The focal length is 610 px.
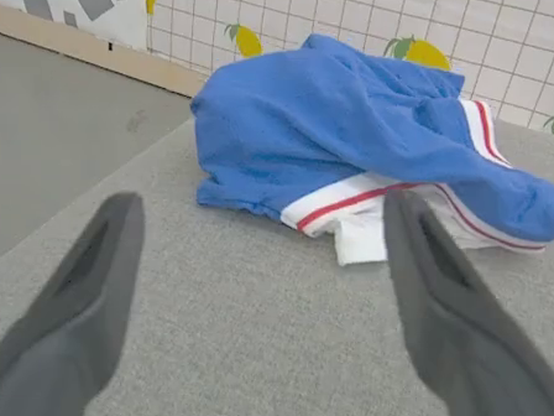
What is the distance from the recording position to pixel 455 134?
39.1cm

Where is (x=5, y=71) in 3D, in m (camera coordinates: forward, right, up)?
(1.314, -0.620, 0.313)

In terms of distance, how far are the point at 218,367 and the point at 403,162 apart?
0.15 m

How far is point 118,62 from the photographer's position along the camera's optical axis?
131.1 cm

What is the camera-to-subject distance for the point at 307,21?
1073 mm

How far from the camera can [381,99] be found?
1.349 feet

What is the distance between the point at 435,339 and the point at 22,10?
1.49m

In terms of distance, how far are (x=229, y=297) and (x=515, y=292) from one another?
0.505 feet

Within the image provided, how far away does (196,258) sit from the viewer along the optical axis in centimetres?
34.0

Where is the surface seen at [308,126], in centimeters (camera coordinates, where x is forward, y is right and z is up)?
(35.2, 1.8, 4.8)

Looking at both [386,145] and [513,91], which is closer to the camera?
[386,145]

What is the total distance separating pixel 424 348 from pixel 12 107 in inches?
49.80

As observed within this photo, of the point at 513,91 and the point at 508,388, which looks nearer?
the point at 508,388

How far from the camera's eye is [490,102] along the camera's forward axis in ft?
3.36

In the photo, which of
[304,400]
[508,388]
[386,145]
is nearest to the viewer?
[508,388]

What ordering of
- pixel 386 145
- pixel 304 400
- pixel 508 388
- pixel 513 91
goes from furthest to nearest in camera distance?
pixel 513 91 → pixel 386 145 → pixel 304 400 → pixel 508 388

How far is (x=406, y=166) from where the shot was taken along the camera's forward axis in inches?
13.16

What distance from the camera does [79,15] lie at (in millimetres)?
1285

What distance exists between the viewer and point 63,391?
0.07 m

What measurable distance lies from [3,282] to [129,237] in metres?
0.26

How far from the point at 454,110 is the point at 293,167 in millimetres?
118

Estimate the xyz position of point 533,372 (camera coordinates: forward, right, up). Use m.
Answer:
(0.073, 0.030, -0.019)
